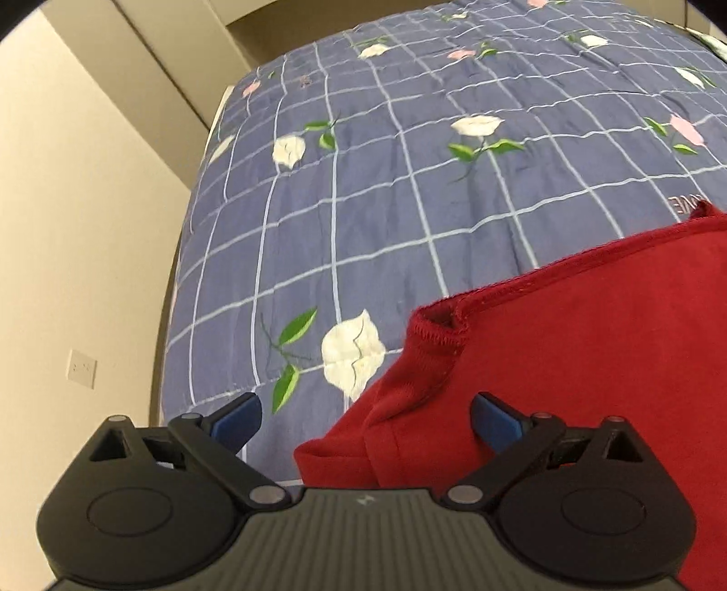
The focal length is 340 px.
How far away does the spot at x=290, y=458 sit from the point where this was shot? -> 17.9 cm
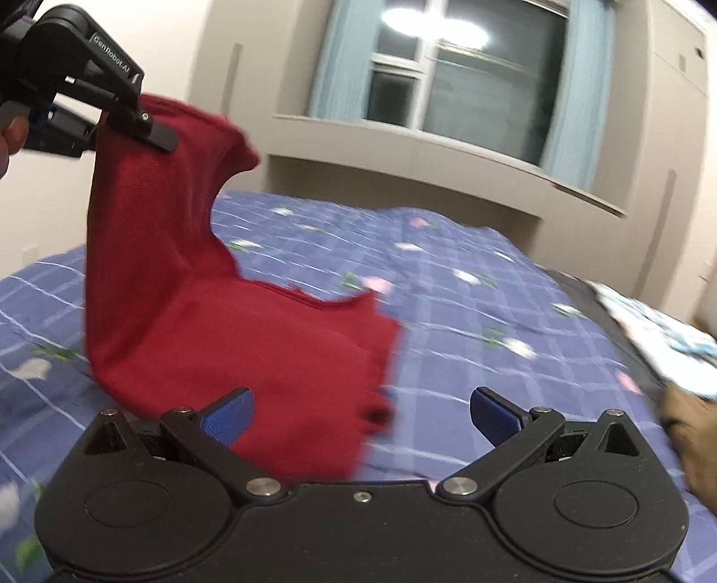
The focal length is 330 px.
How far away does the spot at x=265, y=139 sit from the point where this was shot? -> 139.9 cm
